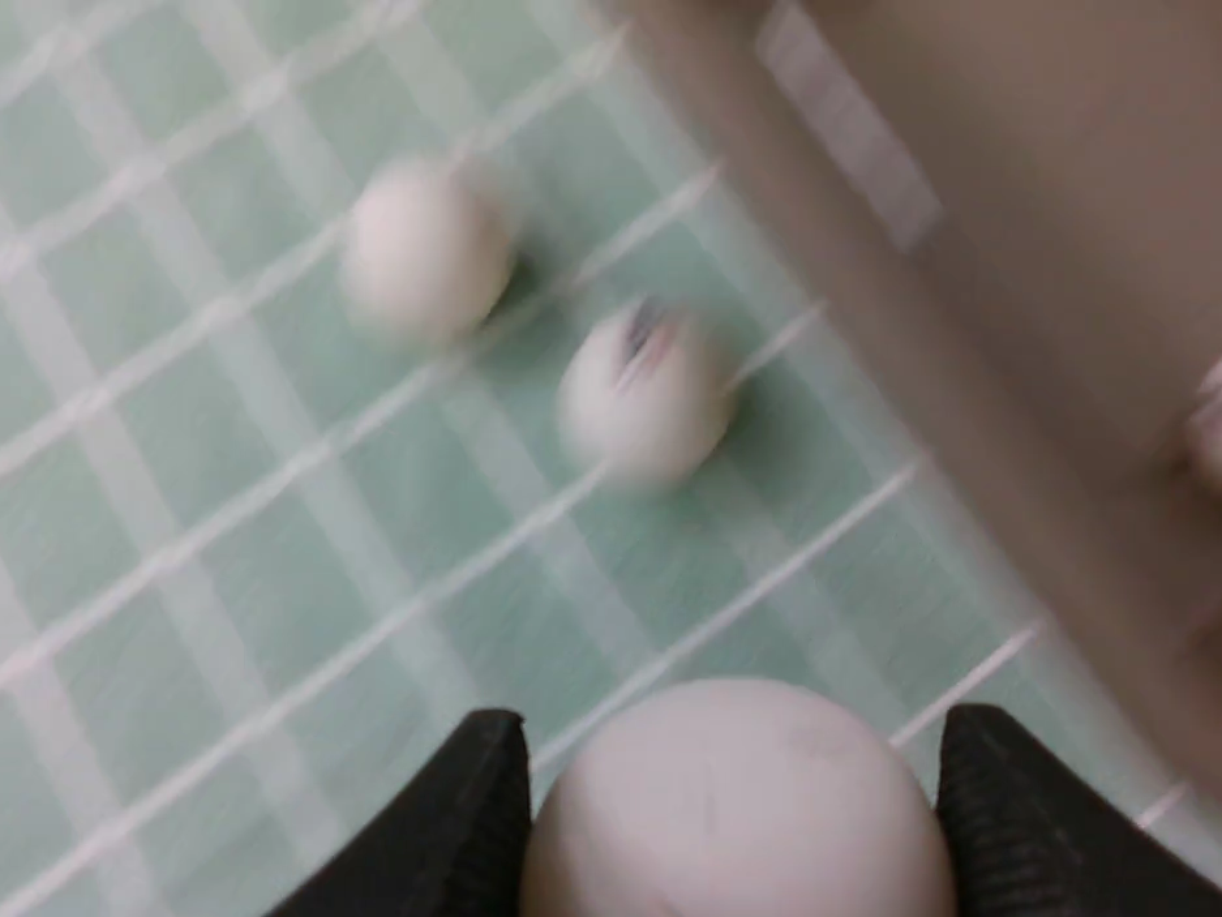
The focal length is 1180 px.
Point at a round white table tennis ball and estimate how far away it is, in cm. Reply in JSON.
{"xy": [734, 826], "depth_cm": 9.6}
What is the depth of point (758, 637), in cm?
26.9
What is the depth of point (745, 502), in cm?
27.5
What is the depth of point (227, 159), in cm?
30.1
